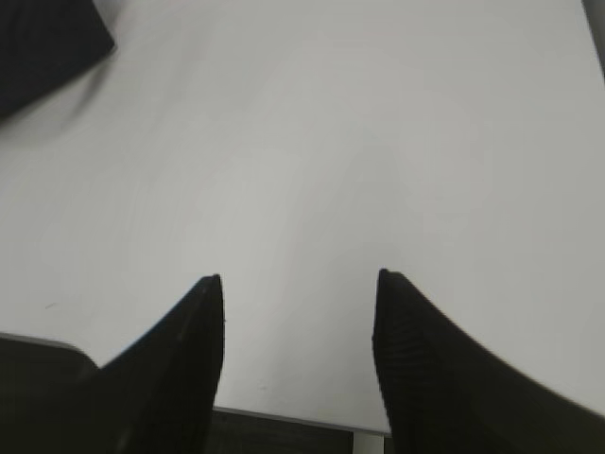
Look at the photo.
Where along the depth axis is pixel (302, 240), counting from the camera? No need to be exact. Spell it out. Thirty-eight centimetres
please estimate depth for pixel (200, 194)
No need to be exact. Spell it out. Forty centimetres
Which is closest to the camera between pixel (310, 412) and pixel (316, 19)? Pixel (310, 412)
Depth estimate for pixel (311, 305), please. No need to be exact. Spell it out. Thirty-five centimetres
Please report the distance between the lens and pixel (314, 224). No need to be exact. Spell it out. Thirty-nine centimetres
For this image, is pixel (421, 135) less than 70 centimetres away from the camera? Yep
